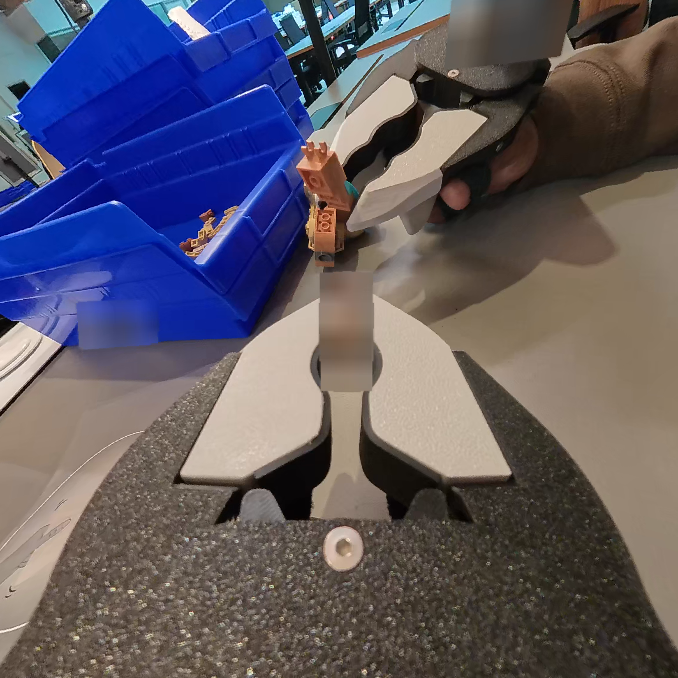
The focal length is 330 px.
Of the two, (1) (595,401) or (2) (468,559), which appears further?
(1) (595,401)

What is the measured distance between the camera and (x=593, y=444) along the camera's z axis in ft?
0.459

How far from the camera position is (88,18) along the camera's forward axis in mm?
568

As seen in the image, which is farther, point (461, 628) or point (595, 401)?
point (595, 401)

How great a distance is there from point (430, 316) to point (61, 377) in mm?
365

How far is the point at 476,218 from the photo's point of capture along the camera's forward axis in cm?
26.6

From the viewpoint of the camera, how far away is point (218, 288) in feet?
0.720

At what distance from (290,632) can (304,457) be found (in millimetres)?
29

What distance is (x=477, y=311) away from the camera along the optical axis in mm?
206

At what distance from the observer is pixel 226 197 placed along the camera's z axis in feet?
1.290

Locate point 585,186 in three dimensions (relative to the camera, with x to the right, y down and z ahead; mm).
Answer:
(190, -119, 243)

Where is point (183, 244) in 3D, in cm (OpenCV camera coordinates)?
(-16.5, -10.3, 35.3)

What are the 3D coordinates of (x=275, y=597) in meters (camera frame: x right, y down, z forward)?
(-0.008, 0.035, 0.047)

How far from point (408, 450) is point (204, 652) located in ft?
0.142

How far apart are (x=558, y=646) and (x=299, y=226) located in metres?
0.310

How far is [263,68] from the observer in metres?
0.418

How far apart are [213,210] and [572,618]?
0.457 meters

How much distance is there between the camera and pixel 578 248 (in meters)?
0.209

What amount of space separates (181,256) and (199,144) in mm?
229

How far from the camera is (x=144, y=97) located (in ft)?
1.137
